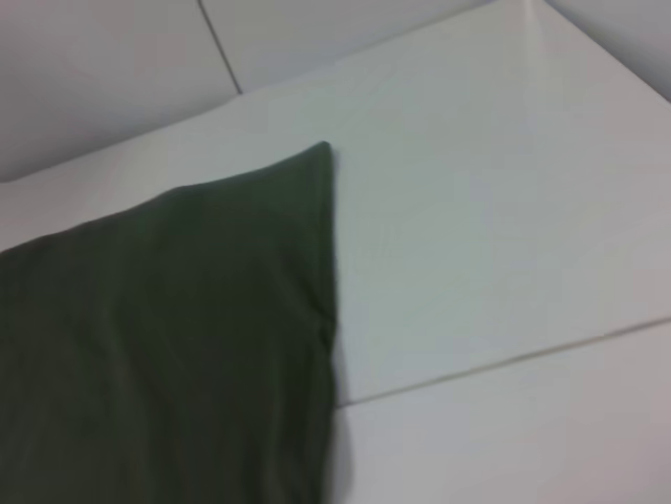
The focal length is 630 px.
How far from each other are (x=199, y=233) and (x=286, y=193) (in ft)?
0.290

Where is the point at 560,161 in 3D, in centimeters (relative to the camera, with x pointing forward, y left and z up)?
(48.5, -16.6, 7.1)

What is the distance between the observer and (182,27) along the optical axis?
794 millimetres

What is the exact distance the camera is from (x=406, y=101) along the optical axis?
67.0cm

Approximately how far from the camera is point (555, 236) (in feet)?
1.371

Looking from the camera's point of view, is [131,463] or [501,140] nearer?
[131,463]

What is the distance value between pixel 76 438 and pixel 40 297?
0.217 meters

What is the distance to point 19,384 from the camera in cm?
48.9

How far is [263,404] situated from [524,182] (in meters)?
0.253

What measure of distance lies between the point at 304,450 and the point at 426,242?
0.603ft

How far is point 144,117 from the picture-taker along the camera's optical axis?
2.812 ft

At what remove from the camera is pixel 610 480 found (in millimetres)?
279

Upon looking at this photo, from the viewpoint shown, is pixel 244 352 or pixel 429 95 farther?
pixel 429 95

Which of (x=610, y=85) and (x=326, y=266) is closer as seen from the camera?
(x=326, y=266)

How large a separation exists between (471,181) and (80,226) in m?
0.428

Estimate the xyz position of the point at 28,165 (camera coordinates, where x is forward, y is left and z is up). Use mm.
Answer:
(896, 437, 124)

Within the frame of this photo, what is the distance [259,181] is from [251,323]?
221 mm

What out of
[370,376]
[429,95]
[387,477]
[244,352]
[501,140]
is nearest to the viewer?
[387,477]

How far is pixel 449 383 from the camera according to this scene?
0.351 metres

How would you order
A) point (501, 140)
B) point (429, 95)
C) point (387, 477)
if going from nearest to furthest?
point (387, 477), point (501, 140), point (429, 95)

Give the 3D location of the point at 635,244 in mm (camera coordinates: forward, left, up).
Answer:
(388, -178, 6)

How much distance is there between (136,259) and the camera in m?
0.587

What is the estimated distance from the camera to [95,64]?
32.19 inches
